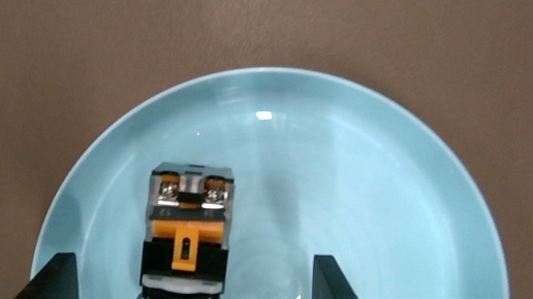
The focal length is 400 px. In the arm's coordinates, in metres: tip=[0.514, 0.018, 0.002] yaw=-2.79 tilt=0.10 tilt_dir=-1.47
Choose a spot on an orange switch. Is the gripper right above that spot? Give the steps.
Orange switch: at (186, 256)
Going straight down, the gripper lands at: (195, 277)
Error right in the picture ≈ -0.002 m
Error up in the picture ≈ 0.017 m
Picture right, in the arm's axes = (cos(yaw), sin(yaw)) = (cos(-2.79), sin(-2.79)) = (-0.939, -0.344)
Picture up, in the arm's axes = (-sin(yaw), cos(yaw)) = (0.344, -0.939)
Move = error right · picture right + error up · picture up = -0.002 · (-0.939, -0.344) + 0.017 · (0.344, -0.939) = (0.008, -0.015) m
New position = tip + move = (0.514, 0.018) + (0.008, -0.015) = (0.522, 0.003) m
Distance to move = √(0.008² + (-0.015)²) = 0.017 m
Lined up (within 0.02 m)? 0.017 < 0.02, so yes
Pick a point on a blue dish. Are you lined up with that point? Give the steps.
Blue dish: at (383, 184)
Going straight down, the gripper lands at: (195, 277)
Error right in the picture ≈ 0.080 m
Error up in the picture ≈ 0.037 m
Picture right, in the arm's axes = (cos(yaw), sin(yaw)) = (cos(-2.79), sin(-2.79)) = (-0.939, -0.344)
Picture up, in the arm's axes = (-sin(yaw), cos(yaw)) = (0.344, -0.939)
Move = error right · picture right + error up · picture up = 0.080 · (-0.939, -0.344) + 0.037 · (0.344, -0.939) = (-0.062, -0.062) m
New position = tip + move = (0.514, 0.018) + (-0.062, -0.062) = (0.452, -0.044) m
Distance to move = √((-0.062)² + (-0.062)²) = 0.088 m
Lined up (within 0.02 m)? 0.088 ≥ 0.02, so no
